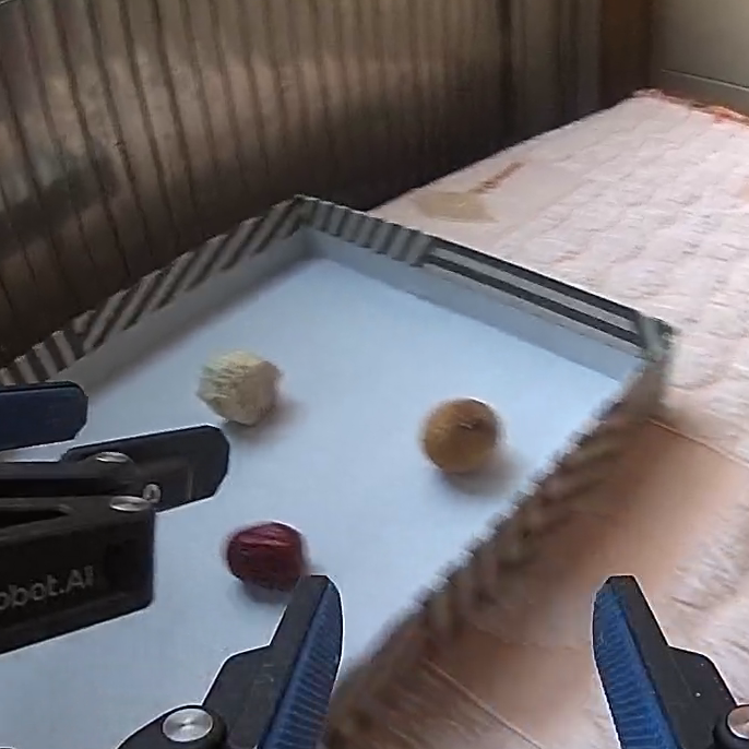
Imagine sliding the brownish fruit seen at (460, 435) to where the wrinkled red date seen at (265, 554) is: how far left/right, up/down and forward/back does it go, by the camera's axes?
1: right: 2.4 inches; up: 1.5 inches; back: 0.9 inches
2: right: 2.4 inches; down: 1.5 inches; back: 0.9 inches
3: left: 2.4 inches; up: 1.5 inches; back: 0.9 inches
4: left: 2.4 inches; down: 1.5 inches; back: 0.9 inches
4
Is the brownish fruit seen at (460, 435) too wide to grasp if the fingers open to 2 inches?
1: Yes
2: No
2
